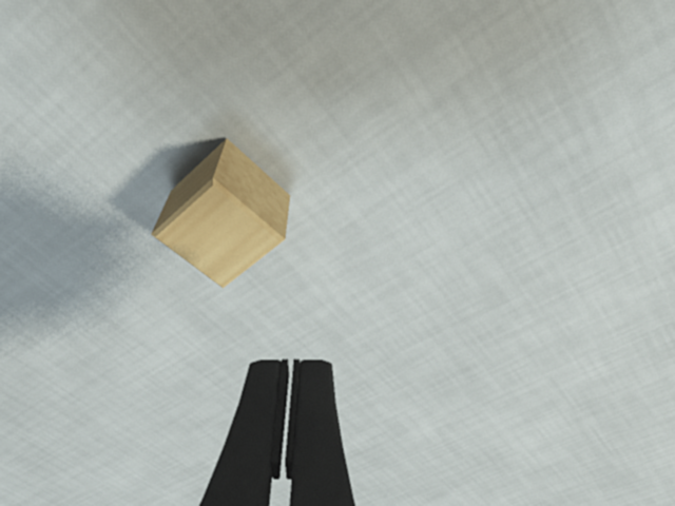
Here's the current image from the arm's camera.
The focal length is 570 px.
Is the block at pixel <224, 215> farther from the camera than pixel <208, 371>, or is it the other way around?

pixel <208, 371>

How much is the distance from pixel <514, 95> to the block at pixel <224, 215> in centimetres?

8.9

Less than 9 cm between the lens and pixel <441, 192>? Return a boolean.

false

